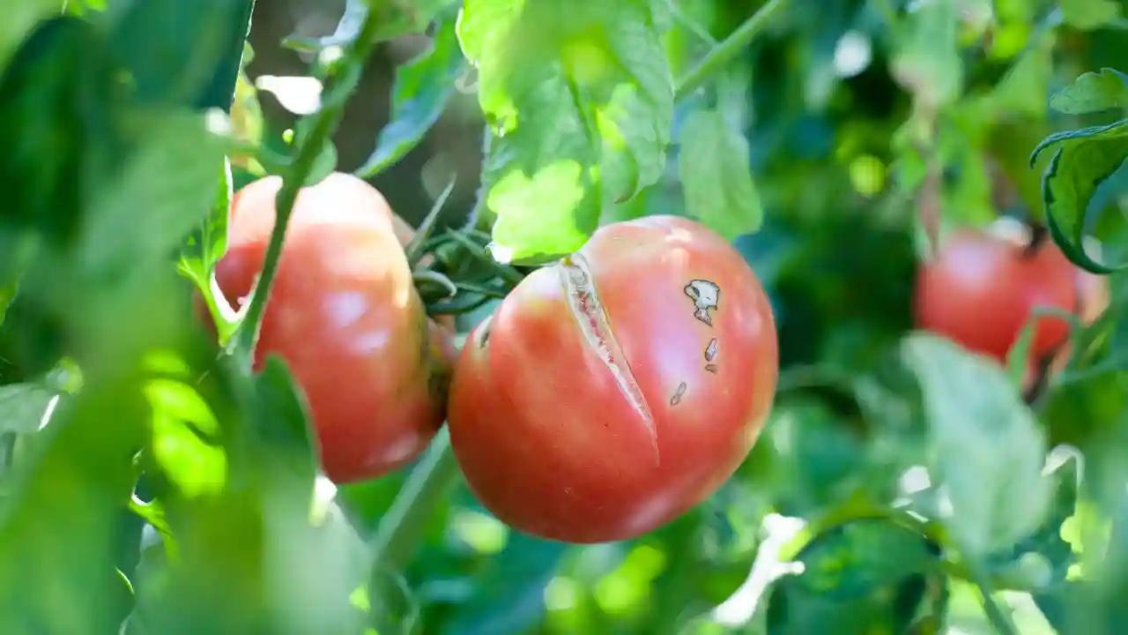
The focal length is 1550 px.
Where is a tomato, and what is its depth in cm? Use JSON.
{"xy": [616, 384], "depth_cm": 37.1}
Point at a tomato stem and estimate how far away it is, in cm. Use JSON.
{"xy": [301, 171], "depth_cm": 33.3}
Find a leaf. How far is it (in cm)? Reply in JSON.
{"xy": [979, 445], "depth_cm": 45.5}
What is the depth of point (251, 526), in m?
0.243
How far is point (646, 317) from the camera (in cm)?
37.5
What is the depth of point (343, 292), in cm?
37.9
